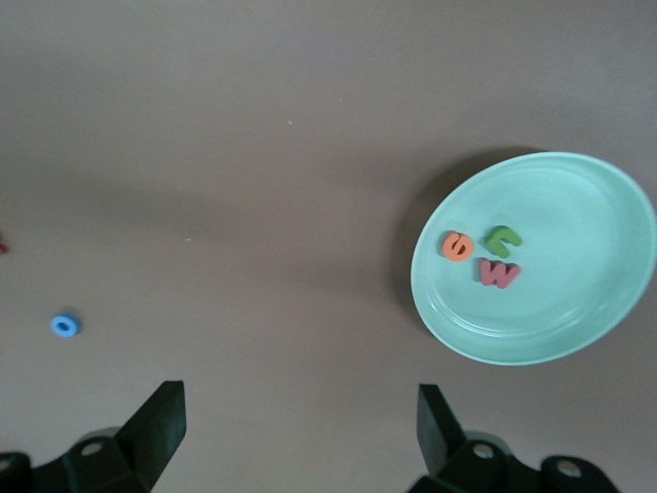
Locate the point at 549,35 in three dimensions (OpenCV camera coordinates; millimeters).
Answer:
(158, -154, 284)

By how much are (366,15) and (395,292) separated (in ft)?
0.755

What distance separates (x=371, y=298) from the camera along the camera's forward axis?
1.242 feet

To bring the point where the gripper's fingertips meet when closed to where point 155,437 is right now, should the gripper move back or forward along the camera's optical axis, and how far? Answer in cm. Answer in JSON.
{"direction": "back", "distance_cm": 4.0}

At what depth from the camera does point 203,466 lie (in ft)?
1.590

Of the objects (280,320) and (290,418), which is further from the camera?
(290,418)

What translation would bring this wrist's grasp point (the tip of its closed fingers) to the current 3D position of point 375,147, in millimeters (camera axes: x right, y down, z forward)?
(47, -141, 158)

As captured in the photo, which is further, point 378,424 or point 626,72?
point 378,424

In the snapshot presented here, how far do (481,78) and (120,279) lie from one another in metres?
0.365

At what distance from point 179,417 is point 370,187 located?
0.239 m

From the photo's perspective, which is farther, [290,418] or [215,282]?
[290,418]

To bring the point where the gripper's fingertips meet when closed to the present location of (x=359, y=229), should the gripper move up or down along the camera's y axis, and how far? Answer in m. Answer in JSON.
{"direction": "up", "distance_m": 0.076}

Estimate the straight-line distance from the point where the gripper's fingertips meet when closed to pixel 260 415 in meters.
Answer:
0.317

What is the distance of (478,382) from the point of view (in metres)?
0.412

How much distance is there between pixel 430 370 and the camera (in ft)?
1.341

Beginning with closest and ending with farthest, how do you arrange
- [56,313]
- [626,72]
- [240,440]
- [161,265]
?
[626,72], [161,265], [56,313], [240,440]

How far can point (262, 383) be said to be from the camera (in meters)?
0.426

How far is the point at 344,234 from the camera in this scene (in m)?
0.353

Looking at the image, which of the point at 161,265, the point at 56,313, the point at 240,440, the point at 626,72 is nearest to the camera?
the point at 626,72

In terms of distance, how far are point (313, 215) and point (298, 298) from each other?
86 mm

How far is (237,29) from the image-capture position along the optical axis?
11.49 inches

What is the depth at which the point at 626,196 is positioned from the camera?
0.309 meters

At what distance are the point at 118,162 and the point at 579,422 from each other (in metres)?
0.528

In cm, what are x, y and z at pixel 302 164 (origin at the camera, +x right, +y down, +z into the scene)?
(-2.4, -6.9, 33.0)

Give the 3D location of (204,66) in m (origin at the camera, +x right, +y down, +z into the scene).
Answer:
(-0.097, -0.140, 0.303)

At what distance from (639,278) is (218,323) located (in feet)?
1.253

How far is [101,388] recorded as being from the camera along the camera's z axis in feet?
1.450
